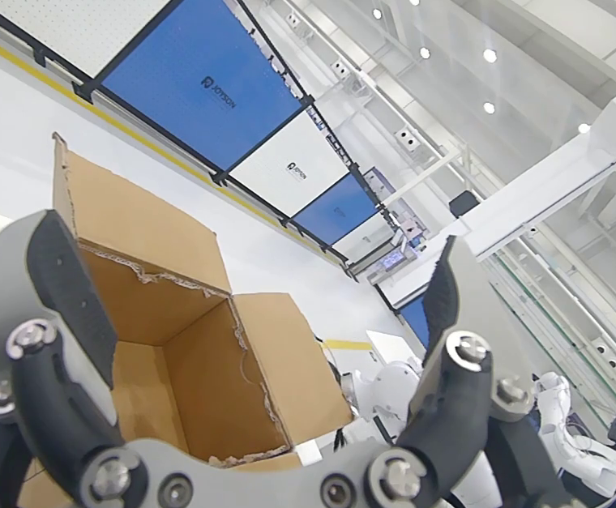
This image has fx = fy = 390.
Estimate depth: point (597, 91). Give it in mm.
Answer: about 6753 millimeters
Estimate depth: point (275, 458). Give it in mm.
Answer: about 470 millimeters
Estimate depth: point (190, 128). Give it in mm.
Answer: about 2767 millimeters
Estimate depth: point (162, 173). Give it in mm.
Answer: about 2485 millimeters
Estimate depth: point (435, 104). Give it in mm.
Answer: about 8637 millimeters
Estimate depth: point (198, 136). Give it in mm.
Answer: about 2866 millimeters
